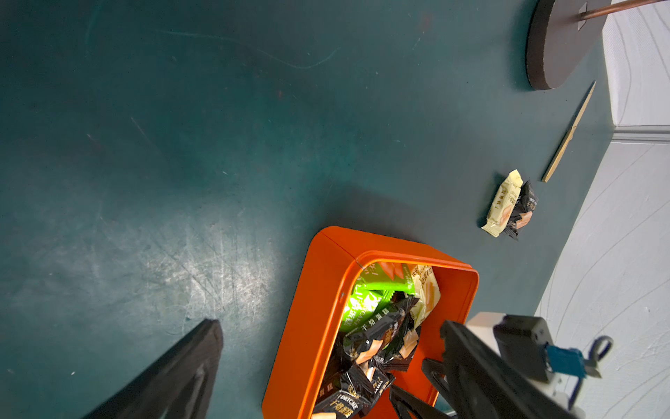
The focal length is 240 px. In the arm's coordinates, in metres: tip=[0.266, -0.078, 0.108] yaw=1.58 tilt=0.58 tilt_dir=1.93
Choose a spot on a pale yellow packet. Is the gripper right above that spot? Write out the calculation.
Pale yellow packet: pixel (502, 203)
Spot straight below the gripper: (263, 245)
Offset right in the picture ≈ 0.330 m
Offset up in the picture ≈ -0.017 m, ignoring height (the point only appears above the landing spot because of the viewpoint)
Picture right, in the arm's axes = (cos(yaw), sin(yaw)) = (cos(1.58), sin(1.58)) = (-0.009, 1.000)
Picture up, in the arm's axes = (-sin(yaw), cos(yaw)) = (-1.000, -0.009)
Move = offset right × picture right + offset up × picture up = 0.330 × (-0.009, 1.000) + (-0.017) × (-1.000, -0.009) = (0.014, 0.330) m
New position = tip + move = (0.266, -0.078) + (0.014, 0.330) = (0.280, 0.252) m
Distance to move = √(0.014² + 0.330²) = 0.330 m
Lined up (within 0.02 m)? 0.330 ≥ 0.02, so no
